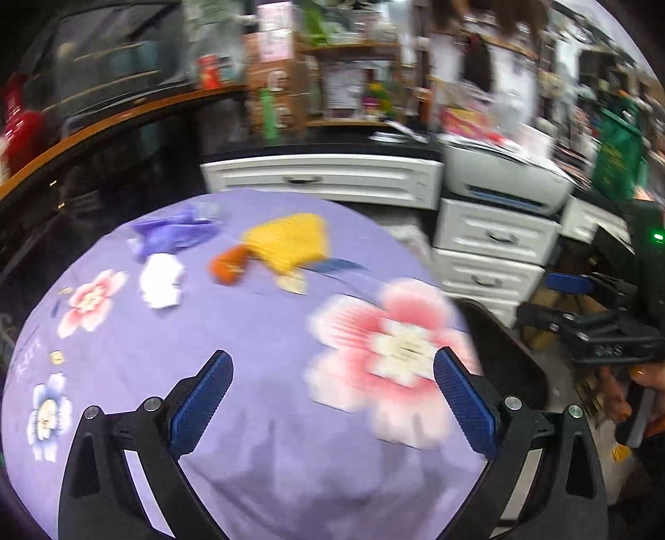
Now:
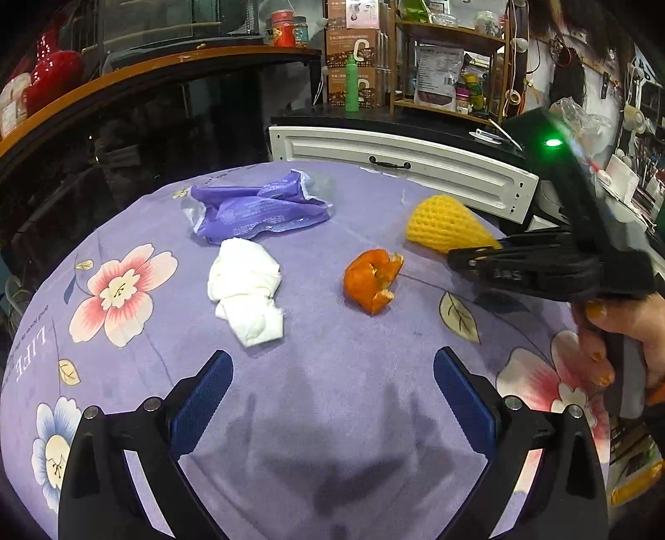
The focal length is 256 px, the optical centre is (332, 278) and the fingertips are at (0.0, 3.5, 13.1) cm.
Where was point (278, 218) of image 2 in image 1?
[184, 237]
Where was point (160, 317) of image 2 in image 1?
[116, 309]
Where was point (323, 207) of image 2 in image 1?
[213, 224]
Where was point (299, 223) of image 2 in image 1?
[199, 238]
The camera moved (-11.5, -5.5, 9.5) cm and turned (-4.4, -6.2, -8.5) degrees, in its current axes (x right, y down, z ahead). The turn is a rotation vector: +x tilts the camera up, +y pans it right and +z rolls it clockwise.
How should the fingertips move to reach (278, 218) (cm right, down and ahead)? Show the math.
In image 1: (184, 237)
Lens distortion: too large to triangulate
Depth by eye ≈ 25.0 cm
Right of the camera ≈ -5.6 cm
Down from the camera ≈ -6.2 cm
Offset = (right, down, depth) − fingertips = (-5.6, -6.2, 25.0) − (0.0, 3.5, 13.1) = (-5.6, -9.7, 11.9) cm
Between the fingers? no
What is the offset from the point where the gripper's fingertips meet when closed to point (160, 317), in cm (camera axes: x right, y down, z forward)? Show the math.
In image 1: (116, 309)
Lens distortion: too large to triangulate
Depth by eye ≈ 19.0 cm
Right of the camera ≈ -15.5 cm
Down from the camera ≈ 3.5 cm
Offset = (right, down, depth) − fingertips = (-15.5, 3.5, 19.0) − (0.0, 3.5, 13.1) = (-15.5, 0.0, 5.9) cm
Between the fingers? no
